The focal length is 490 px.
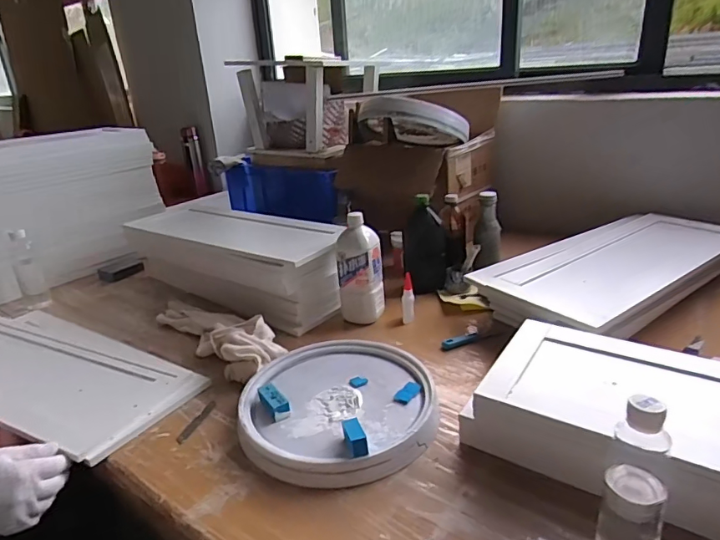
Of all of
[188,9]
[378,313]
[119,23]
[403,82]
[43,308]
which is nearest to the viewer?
[378,313]

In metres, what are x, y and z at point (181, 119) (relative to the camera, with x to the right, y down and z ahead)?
(-0.816, -0.690, 2.250)

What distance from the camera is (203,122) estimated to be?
2.16 metres

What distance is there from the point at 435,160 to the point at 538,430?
0.84 m

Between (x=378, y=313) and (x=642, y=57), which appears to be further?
(x=642, y=57)

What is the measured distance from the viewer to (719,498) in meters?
0.51

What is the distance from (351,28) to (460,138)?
2.984ft

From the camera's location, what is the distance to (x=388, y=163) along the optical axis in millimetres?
1428

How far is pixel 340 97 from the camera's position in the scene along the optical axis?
1.67 meters

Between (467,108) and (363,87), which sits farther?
(363,87)

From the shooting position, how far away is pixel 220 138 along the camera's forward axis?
2170 mm

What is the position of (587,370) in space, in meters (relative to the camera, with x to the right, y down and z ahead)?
(0.325, 0.144, 0.702)

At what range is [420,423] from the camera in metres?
0.69

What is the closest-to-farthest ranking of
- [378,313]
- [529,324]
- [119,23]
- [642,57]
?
[529,324] < [378,313] < [642,57] < [119,23]

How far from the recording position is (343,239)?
1.01m

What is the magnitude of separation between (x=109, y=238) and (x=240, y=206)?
56.3 cm

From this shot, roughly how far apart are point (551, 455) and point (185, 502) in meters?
0.46

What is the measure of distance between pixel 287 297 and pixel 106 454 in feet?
1.39

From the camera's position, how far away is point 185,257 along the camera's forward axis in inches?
49.72

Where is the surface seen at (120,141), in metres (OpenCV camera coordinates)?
(-0.696, -0.373, 1.431)

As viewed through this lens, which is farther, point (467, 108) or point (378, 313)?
point (467, 108)

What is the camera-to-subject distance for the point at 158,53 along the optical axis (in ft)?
7.42

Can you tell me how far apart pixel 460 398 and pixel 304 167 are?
107.1 centimetres
